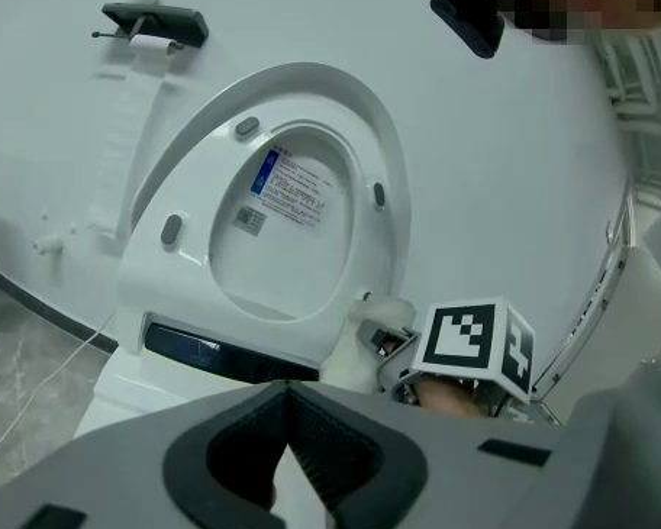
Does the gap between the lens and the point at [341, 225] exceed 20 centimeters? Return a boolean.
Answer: true
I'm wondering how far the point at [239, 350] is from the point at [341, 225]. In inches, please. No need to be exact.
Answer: 11 inches
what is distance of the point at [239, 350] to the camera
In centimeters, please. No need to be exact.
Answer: 30 centimeters
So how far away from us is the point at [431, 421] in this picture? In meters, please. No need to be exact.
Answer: 0.07 meters
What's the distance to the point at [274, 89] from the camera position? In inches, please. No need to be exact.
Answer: 12 inches
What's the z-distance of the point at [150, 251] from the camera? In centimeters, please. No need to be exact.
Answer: 21 centimeters
